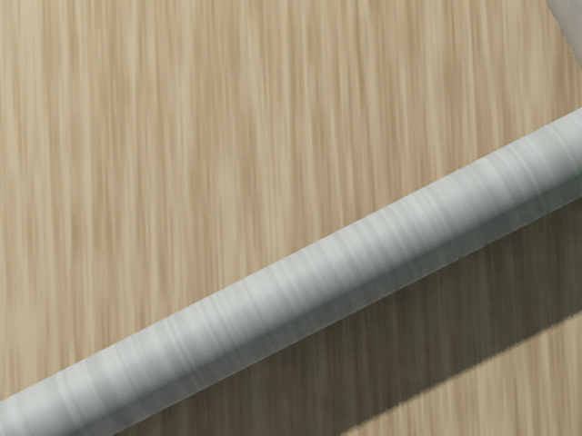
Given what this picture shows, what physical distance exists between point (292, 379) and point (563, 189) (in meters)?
0.104

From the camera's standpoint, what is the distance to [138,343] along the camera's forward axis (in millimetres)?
455

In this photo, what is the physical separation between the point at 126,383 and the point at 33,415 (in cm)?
3.0

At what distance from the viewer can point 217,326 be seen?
1.484ft

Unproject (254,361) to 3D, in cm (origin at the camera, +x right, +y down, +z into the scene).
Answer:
(-1.1, 4.5, 46.2)

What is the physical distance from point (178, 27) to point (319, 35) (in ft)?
0.150

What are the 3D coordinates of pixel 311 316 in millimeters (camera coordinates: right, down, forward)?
(6, 30, 455)

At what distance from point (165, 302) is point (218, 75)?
0.075m

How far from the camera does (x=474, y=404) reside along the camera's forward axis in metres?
0.477

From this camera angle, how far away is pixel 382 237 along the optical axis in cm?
45.5

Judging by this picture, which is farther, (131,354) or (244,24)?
(244,24)

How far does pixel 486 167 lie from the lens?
1.510 ft

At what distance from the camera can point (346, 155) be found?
18.98 inches

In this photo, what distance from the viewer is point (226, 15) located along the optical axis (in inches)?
19.11

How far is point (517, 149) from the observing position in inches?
18.18

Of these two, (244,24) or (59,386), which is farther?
(244,24)

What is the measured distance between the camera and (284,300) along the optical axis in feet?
1.487

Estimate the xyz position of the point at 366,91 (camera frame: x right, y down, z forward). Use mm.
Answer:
(25, -41, 484)

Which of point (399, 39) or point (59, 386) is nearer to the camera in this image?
point (59, 386)

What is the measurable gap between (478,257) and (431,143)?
0.040 meters

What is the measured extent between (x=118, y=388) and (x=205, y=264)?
0.172 feet
